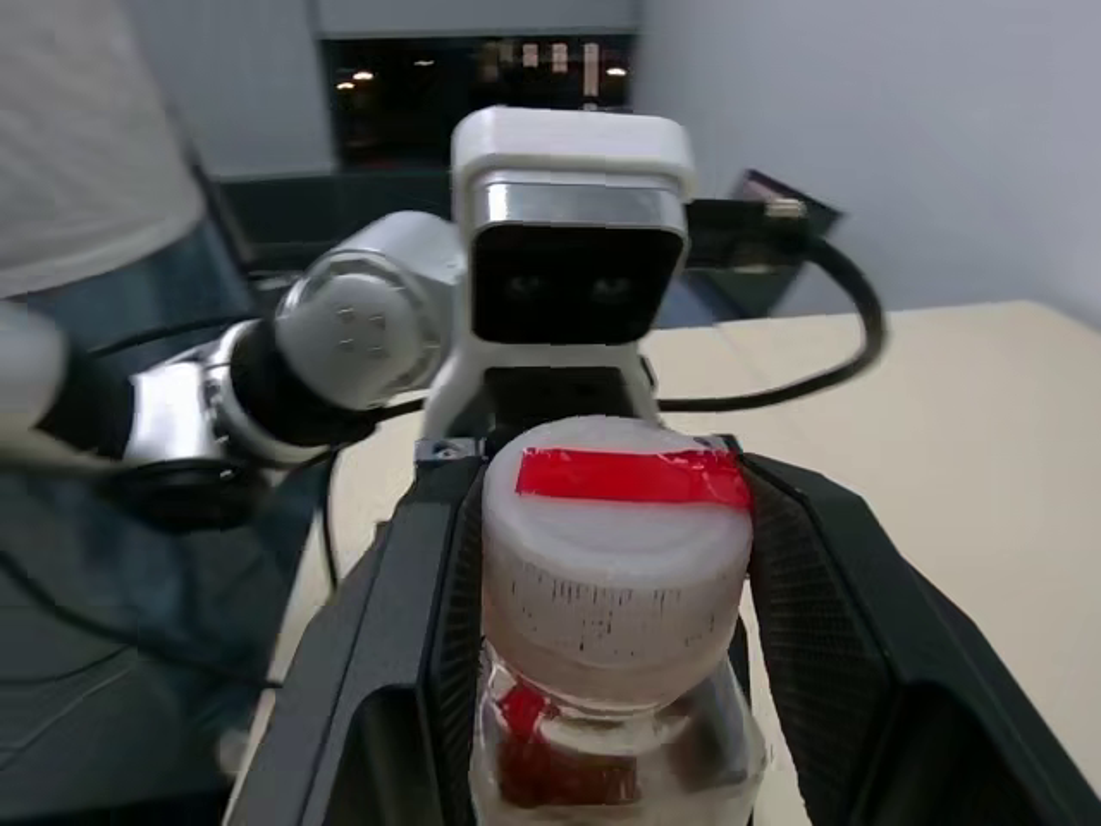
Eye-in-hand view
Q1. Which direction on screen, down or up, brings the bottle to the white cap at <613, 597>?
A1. up

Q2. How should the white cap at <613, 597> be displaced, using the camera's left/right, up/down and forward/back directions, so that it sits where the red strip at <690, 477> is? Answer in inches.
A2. right: 0.5; up: 0.5; forward: 0.5

